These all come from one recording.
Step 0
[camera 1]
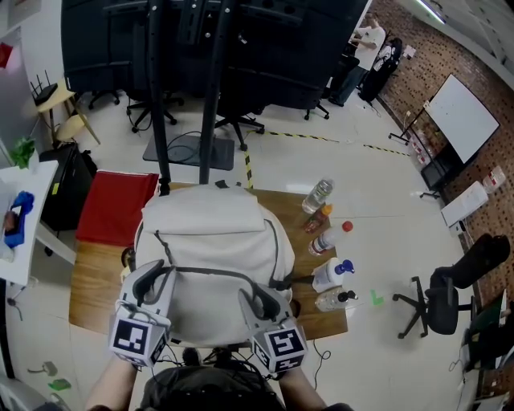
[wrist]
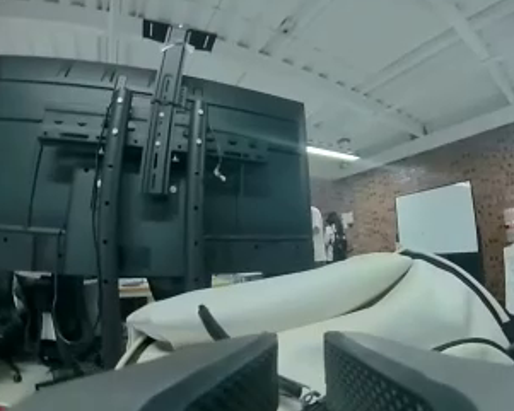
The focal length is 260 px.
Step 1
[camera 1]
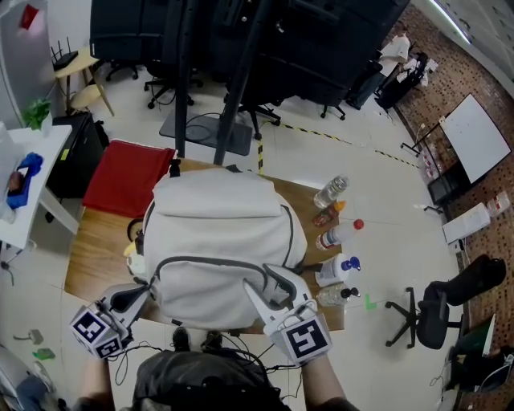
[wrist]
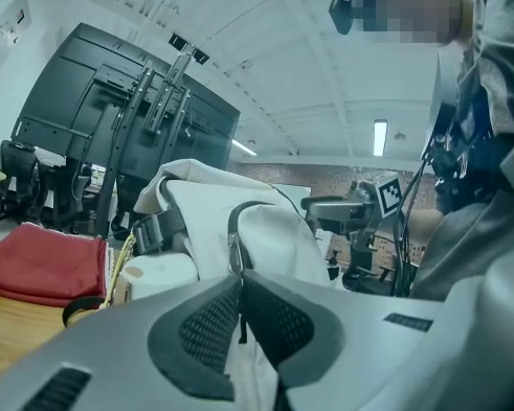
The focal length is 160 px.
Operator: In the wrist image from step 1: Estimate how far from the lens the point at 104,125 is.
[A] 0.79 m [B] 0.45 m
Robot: B
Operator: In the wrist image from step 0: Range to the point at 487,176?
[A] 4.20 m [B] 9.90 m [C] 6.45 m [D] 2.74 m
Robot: D
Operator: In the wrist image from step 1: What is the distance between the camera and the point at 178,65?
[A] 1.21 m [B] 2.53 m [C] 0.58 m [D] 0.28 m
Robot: C
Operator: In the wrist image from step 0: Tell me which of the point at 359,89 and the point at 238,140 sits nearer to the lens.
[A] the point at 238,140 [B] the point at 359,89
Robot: A
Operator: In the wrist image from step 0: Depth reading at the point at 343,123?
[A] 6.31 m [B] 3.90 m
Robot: B
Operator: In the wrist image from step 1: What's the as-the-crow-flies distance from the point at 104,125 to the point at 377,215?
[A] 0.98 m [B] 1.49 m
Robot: A
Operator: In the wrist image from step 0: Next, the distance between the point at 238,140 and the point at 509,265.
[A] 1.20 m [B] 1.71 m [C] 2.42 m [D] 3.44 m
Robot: D
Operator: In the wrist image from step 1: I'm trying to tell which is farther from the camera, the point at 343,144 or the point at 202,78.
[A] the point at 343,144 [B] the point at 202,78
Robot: A
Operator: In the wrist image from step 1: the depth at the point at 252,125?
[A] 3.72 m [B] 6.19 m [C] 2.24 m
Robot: A
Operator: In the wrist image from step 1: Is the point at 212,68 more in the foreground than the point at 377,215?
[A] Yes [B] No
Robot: B
